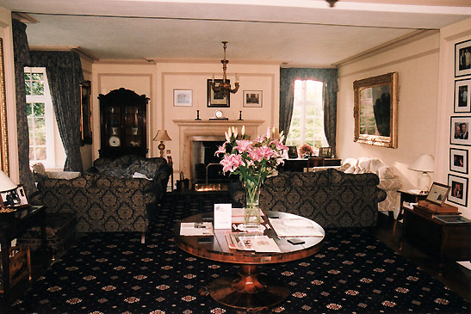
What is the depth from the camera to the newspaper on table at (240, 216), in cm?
419.5
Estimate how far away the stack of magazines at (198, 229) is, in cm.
376.1
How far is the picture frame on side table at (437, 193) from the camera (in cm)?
491.2
